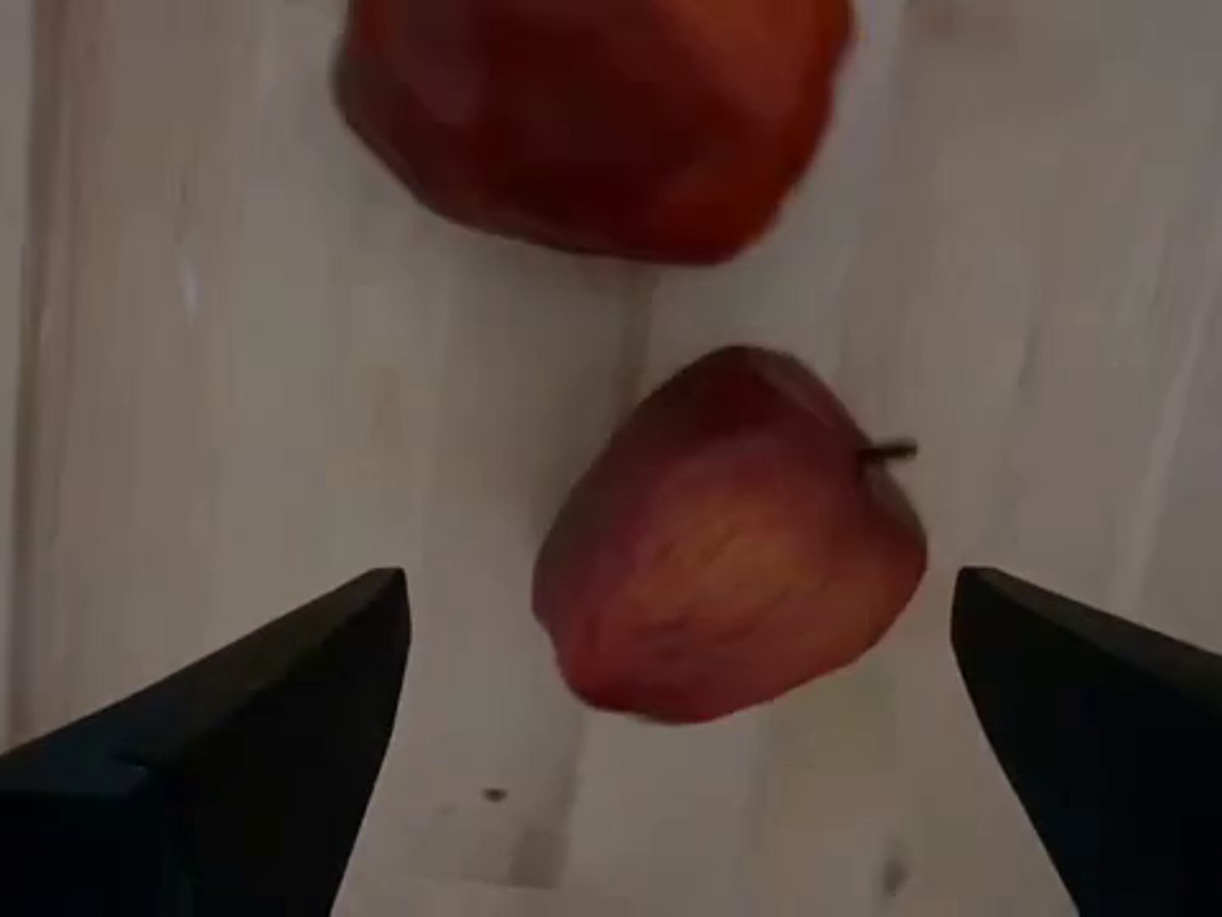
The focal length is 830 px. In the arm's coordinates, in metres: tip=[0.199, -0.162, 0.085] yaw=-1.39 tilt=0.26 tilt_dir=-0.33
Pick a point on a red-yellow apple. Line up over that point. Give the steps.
Red-yellow apple: at (731, 559)
Going straight down, the gripper lands at: (648, 548)
Error right in the picture ≈ 0.015 m
Error up in the picture ≈ -0.002 m
Picture right, in the arm's axes = (cos(yaw), sin(yaw)) = (cos(-1.39), sin(-1.39)) = (0.180, -0.984)
Picture up, in the arm's axes = (-sin(yaw), cos(yaw)) = (0.984, 0.180)
Move = error right · picture right + error up · picture up = 0.015 · (0.180, -0.984) + (-0.002) · (0.984, 0.180) = (0.001, -0.015) m
New position = tip + move = (0.199, -0.162) + (0.001, -0.015) = (0.200, -0.177) m
Distance to move = √(0.001² + (-0.015)²) = 0.015 m
Lined up before moving (within 0.02 m)? 0.015 < 0.02, so yes
